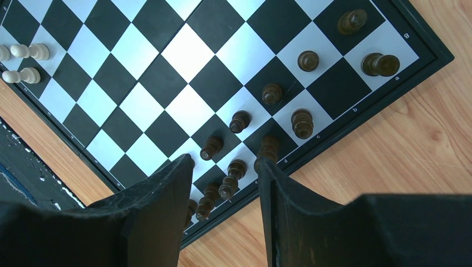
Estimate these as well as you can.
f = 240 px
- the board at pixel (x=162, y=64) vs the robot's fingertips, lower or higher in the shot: higher
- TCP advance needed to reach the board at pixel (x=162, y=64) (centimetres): 10
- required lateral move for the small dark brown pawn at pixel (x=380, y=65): right
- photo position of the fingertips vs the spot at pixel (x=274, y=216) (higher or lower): higher
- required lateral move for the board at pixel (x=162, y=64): left
